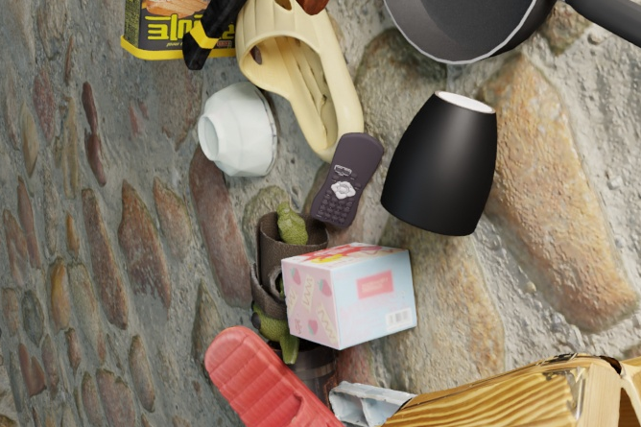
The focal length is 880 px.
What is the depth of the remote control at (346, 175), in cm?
87.7
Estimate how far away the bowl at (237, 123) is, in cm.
103.8
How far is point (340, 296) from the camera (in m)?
0.819
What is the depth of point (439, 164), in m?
0.689
